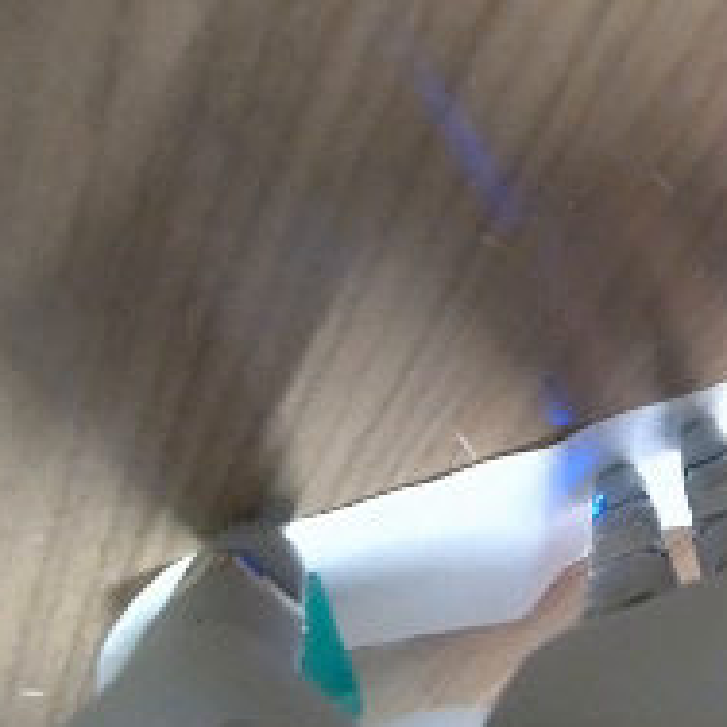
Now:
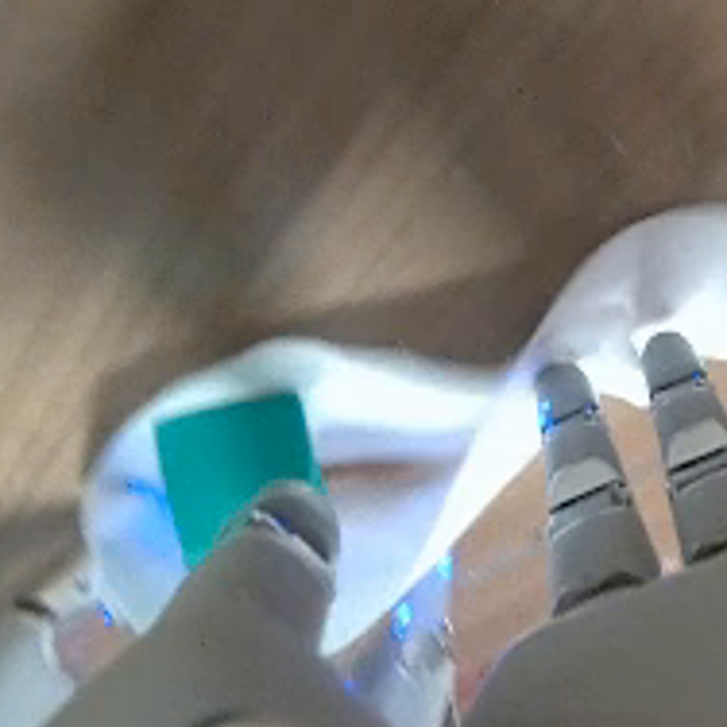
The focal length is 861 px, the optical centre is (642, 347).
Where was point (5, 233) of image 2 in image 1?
[10, 367]
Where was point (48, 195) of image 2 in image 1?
[45, 318]
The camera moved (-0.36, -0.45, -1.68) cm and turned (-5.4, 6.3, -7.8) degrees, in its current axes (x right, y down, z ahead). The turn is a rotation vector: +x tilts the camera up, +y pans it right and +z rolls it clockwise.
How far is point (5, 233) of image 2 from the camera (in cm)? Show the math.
Same point in image 1: (10, 367)
Lens distortion: small, but non-square pixels can throw off triangulation
Estimated depth: about 10.9 cm
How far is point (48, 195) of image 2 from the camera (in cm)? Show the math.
Same point in image 1: (45, 318)
Lens distortion: small, but non-square pixels can throw off triangulation
Estimated depth: about 10.5 cm
